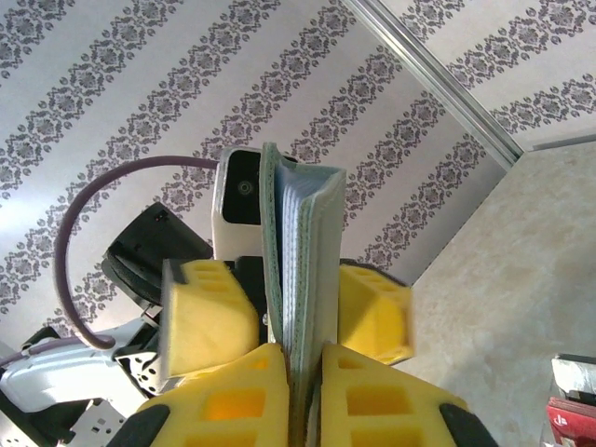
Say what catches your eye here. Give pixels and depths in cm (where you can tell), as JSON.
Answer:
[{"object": "card holder", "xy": [303, 242], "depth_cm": 8.0}, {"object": "purple cable", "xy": [60, 256]}]

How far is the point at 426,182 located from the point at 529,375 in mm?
478

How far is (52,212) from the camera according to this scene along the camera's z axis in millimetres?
708

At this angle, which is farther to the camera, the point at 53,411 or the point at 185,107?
the point at 185,107

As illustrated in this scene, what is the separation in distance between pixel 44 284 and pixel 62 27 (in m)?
0.494

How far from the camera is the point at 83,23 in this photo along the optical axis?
2.246 feet

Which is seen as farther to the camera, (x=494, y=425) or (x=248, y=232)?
(x=494, y=425)

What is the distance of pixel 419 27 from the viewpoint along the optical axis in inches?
28.00

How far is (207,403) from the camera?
6.9 centimetres

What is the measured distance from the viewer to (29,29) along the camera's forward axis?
2.206 feet

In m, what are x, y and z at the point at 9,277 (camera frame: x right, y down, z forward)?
(-0.565, 0.097, 0.710)

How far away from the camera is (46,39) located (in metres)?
0.678

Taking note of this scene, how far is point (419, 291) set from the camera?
70.7 cm

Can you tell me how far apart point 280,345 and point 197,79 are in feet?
2.416

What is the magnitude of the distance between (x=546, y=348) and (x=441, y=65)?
58.4 cm

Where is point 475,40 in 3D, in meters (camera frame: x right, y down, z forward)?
(0.313, -0.331, 0.641)

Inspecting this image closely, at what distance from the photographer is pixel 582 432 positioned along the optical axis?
0.916 feet

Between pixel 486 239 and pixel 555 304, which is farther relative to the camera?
pixel 486 239
